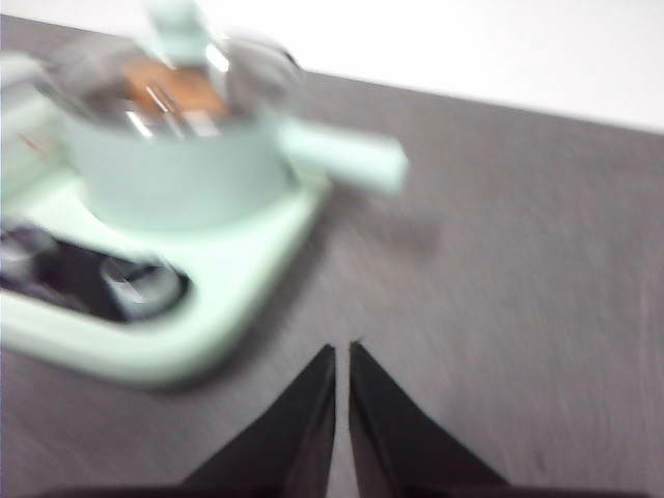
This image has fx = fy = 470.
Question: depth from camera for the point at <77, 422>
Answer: It's about 26.3 cm away.

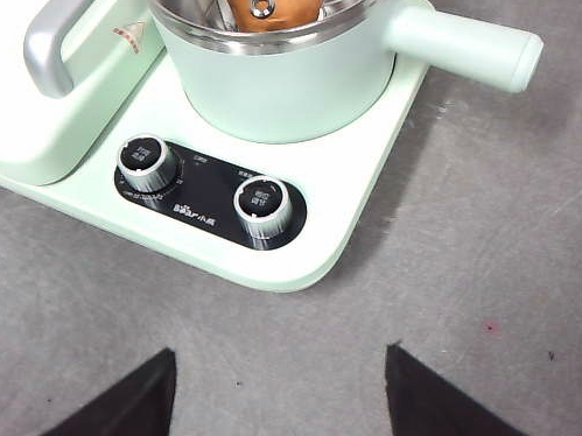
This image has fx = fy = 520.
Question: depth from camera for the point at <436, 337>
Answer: It's about 33.4 cm away.

